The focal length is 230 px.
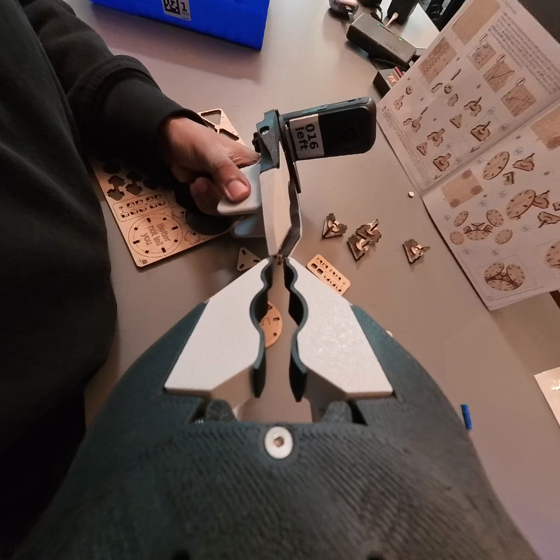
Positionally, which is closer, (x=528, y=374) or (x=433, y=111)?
(x=528, y=374)

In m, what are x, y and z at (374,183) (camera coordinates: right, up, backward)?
(0.139, 0.144, -0.348)

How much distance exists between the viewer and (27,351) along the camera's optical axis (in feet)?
0.44

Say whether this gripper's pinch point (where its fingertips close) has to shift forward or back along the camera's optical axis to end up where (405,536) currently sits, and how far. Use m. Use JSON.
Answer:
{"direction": "back", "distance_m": 0.114}

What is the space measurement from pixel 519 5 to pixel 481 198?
0.20 m

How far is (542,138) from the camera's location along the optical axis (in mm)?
251

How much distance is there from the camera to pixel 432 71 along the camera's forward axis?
32.7 cm

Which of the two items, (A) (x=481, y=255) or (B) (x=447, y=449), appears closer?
(B) (x=447, y=449)

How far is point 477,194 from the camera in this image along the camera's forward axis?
0.30 metres

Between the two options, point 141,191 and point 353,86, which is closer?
point 141,191

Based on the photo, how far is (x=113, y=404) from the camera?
6.0 cm

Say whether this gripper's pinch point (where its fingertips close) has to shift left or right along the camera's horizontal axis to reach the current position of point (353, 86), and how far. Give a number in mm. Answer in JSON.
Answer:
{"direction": "right", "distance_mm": 130}

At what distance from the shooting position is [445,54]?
313 millimetres

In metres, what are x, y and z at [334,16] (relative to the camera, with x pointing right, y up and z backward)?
(0.113, 0.544, -0.486)

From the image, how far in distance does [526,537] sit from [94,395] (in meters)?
0.42

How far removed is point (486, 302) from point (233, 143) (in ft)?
1.18

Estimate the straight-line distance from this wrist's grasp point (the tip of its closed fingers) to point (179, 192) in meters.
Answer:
0.18

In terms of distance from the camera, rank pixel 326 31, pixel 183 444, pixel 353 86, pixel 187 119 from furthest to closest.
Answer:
1. pixel 326 31
2. pixel 353 86
3. pixel 187 119
4. pixel 183 444

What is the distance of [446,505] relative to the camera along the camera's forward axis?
4.2cm

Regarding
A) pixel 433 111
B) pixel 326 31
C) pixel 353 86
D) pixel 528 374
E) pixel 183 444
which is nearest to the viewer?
pixel 183 444

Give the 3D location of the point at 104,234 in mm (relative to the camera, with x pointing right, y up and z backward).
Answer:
(-165, 43, -221)

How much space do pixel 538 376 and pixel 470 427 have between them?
0.426 ft

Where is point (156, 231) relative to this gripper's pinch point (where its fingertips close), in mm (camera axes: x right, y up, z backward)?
(-133, 38, -101)

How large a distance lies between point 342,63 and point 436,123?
0.770 ft

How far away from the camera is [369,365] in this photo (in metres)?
0.07

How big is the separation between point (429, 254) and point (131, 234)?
0.37 m

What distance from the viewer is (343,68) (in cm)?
43.0
